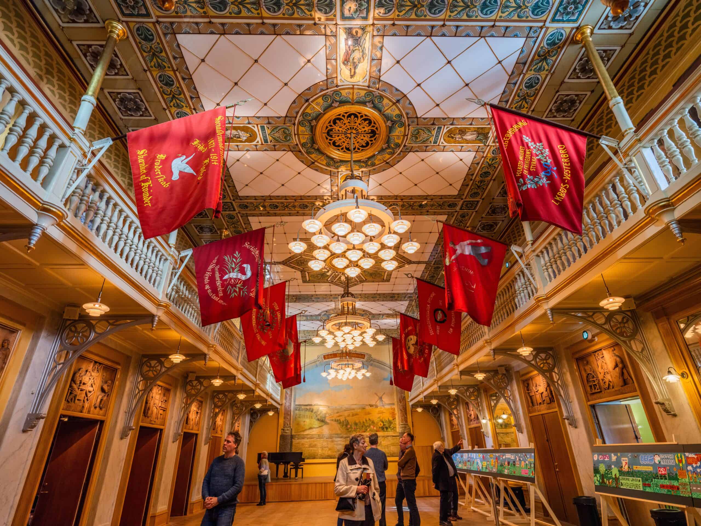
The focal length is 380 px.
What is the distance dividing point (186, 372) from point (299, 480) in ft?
27.3

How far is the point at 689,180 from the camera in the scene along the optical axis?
355 centimetres

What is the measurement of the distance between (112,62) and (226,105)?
1.77 m

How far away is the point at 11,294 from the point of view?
4.95m

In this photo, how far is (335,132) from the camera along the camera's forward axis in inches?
288

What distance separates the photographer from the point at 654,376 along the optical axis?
5.62 metres

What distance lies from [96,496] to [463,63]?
1023cm

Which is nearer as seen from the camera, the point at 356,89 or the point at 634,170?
the point at 634,170

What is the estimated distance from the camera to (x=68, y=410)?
629cm

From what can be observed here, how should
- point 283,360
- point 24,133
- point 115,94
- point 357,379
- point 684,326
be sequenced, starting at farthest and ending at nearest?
point 357,379 > point 283,360 > point 115,94 > point 684,326 > point 24,133

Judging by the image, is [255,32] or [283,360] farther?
[283,360]

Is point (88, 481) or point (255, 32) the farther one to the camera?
point (88, 481)

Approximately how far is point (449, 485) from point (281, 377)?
482cm

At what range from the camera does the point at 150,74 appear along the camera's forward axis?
6.15 meters

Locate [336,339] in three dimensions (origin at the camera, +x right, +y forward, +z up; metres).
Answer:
(-0.44, 11.76, -2.40)

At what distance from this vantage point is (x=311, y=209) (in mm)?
9430

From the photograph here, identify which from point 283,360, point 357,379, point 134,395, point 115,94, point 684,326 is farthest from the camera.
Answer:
point 357,379

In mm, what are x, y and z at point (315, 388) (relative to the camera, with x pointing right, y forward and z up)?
(-1901, 20297, -6754)

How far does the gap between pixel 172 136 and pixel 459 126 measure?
17.0 ft

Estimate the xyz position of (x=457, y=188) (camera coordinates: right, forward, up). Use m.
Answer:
(2.56, 8.98, 1.77)

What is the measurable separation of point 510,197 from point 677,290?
3.00 metres

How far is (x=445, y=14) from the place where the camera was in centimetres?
553

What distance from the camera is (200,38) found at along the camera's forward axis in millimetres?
5730
